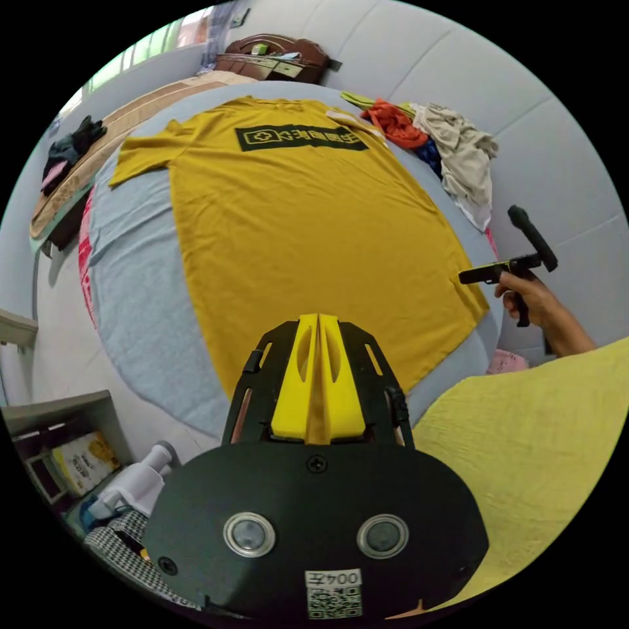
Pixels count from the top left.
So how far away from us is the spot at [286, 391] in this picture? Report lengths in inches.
The depth is 2.9 inches.
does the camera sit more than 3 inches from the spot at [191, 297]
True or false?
true
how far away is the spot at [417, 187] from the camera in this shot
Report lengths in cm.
Depth: 35.4 centimeters.
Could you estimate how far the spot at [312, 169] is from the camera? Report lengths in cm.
Approximately 27.0 centimeters.
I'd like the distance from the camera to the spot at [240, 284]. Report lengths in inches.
Approximately 8.0 inches.
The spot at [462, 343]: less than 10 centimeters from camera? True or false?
false
